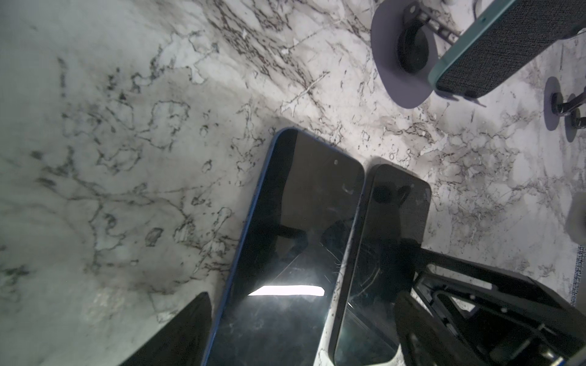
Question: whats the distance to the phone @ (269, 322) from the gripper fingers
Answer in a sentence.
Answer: The distance from the fingertips to the phone @ (269, 322) is 3.8 cm.

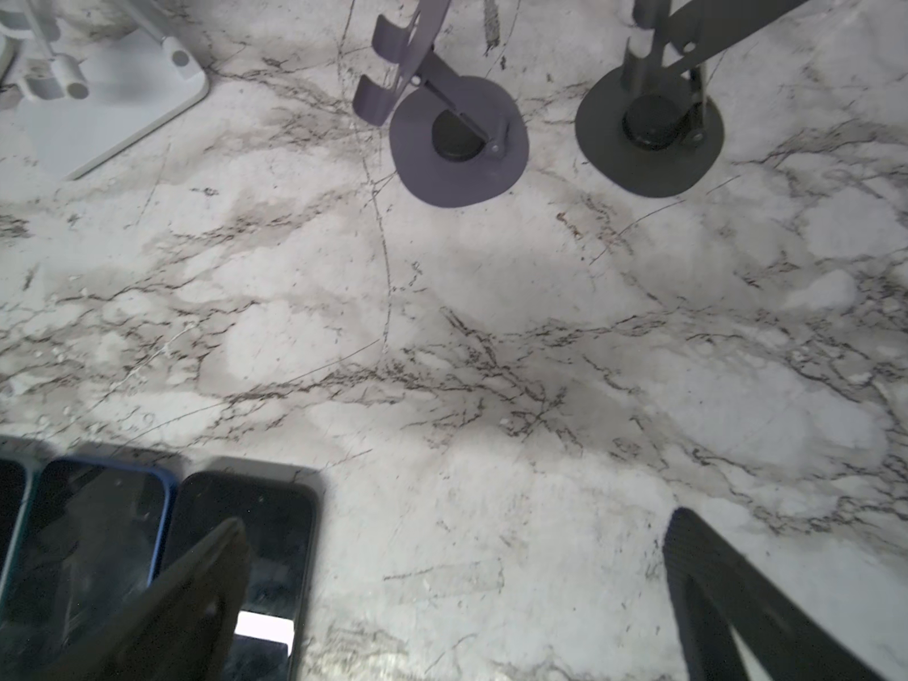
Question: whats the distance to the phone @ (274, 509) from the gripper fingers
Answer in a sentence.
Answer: The distance from the fingertips to the phone @ (274, 509) is 12.4 cm.

